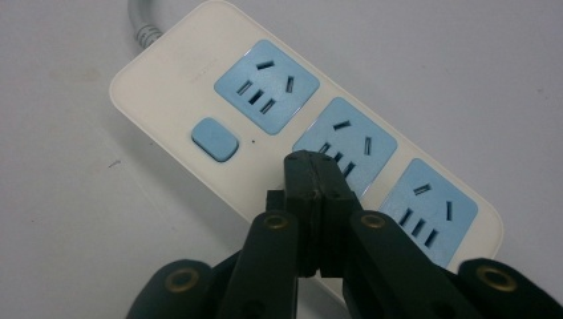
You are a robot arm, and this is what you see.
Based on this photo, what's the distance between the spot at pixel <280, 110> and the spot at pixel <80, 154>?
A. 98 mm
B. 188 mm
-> A
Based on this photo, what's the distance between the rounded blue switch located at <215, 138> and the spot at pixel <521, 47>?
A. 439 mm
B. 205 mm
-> B
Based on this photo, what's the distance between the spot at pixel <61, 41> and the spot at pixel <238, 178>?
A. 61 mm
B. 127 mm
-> B
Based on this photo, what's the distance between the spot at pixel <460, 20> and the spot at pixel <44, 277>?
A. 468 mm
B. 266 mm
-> B
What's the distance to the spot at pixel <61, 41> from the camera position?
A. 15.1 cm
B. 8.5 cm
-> A
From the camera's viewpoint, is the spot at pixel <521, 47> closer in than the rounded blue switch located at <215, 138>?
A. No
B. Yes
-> A
